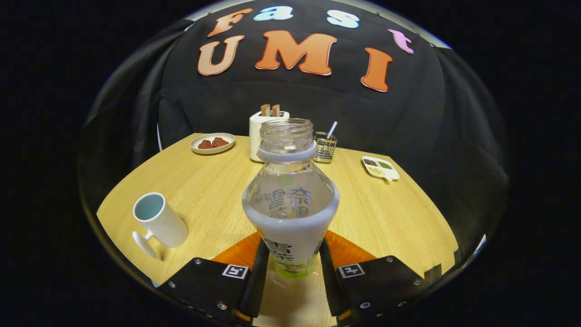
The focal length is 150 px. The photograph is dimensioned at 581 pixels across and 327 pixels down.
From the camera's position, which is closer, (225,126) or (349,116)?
(349,116)

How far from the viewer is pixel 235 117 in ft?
2.24

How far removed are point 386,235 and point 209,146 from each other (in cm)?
66.4

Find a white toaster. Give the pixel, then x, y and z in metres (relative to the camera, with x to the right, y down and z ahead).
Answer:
[254, 131], at (-0.115, -0.124, 0.406)

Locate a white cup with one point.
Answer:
[159, 220]

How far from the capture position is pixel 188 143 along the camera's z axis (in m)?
0.56

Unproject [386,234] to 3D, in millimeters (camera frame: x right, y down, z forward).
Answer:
(205, 165, 254)

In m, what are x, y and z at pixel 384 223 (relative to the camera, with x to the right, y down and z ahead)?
(0.211, 0.147, 0.283)

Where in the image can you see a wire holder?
(326, 148)

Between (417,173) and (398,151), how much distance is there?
0.29 metres

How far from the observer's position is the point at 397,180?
458mm

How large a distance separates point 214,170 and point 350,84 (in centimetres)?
66.7

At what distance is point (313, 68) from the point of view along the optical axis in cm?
49.9

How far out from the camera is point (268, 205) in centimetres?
7.9

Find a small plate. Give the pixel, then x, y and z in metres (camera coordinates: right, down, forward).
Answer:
[212, 143], at (-0.344, -0.125, 0.546)

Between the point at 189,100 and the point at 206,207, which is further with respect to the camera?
the point at 189,100

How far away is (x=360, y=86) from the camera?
20.66 inches

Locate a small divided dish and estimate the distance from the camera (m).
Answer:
[381,168], 0.507 m

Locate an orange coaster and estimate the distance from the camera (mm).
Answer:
(347,250), 98 mm

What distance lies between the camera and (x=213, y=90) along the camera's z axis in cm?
60.1

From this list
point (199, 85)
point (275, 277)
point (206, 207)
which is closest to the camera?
point (275, 277)

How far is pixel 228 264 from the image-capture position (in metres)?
0.07

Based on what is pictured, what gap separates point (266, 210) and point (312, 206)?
0.084 feet
